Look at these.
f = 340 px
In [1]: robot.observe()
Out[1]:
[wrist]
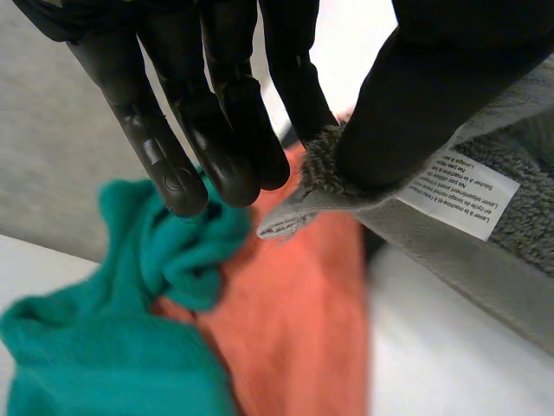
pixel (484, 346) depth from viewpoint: 161mm.
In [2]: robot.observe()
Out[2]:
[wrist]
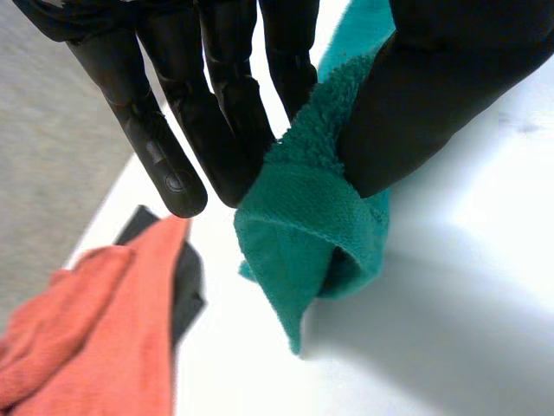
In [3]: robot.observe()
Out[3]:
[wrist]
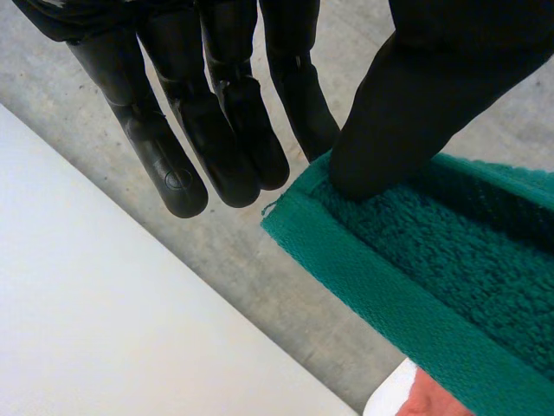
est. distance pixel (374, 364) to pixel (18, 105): 925mm.
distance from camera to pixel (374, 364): 655mm.
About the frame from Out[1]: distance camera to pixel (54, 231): 606mm.
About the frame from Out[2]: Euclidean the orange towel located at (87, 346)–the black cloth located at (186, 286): 138mm.
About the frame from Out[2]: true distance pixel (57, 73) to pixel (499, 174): 699mm.
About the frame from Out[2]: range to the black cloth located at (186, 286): 312mm.
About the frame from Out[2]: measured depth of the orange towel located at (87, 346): 348mm.
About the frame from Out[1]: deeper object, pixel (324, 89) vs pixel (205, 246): Pixel (324, 89).
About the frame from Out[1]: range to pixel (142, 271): 315mm.
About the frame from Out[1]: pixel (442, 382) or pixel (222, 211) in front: Pixel (442, 382).
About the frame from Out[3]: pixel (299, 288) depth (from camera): 668mm.
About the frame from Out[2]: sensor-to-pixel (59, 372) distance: 336mm.
